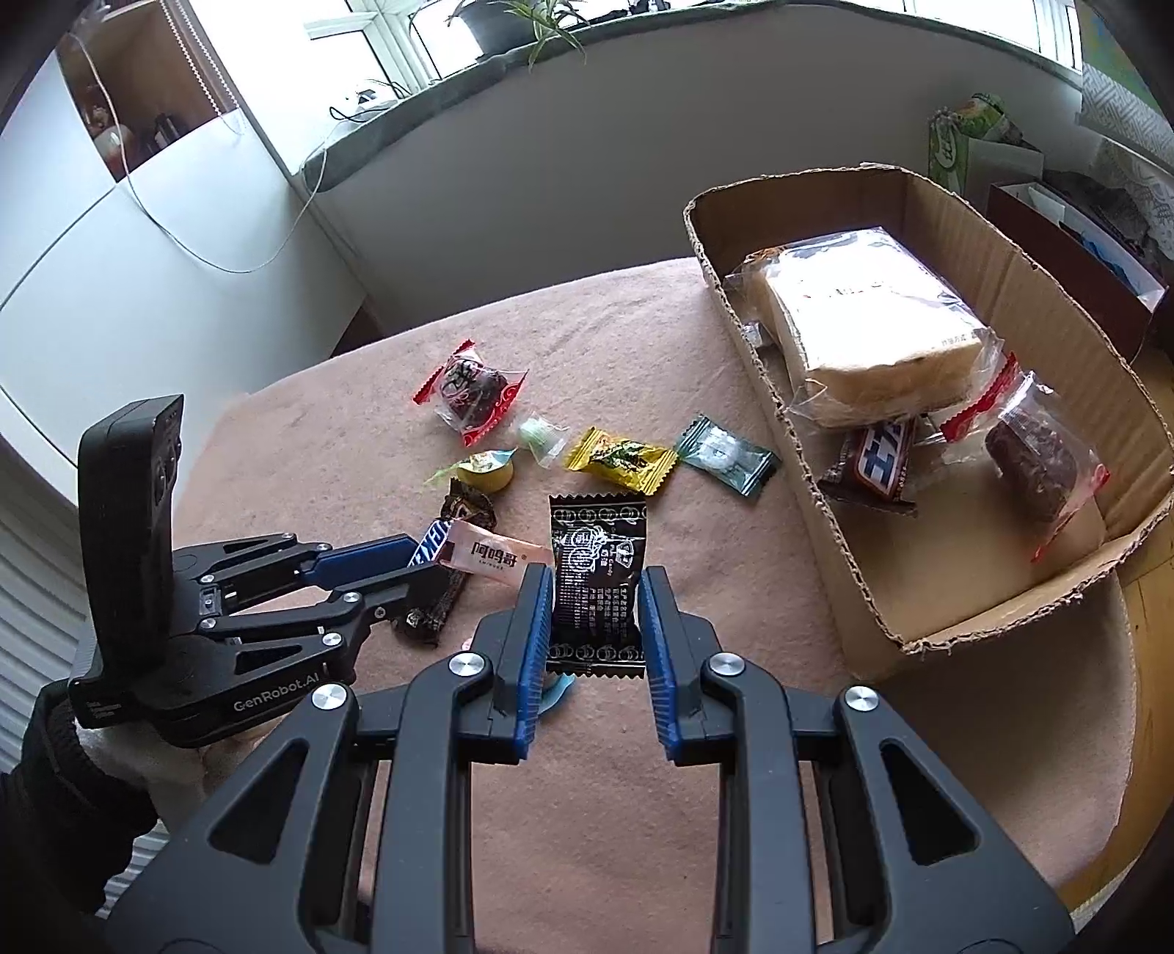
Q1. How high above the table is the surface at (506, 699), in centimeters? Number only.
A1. 9.8

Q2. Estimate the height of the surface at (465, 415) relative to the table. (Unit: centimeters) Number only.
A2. 1.8

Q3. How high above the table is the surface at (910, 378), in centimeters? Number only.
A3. 5.0

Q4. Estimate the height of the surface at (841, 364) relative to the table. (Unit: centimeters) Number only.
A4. 5.6

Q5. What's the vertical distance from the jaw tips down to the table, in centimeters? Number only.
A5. 5.2

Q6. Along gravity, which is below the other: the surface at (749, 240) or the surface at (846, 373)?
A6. surface at (749, 240)

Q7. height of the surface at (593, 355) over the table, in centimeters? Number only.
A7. 0.0

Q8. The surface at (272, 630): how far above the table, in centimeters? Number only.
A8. 7.8

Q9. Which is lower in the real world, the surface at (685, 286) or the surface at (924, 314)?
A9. surface at (685, 286)

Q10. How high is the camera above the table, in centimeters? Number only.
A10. 17.3

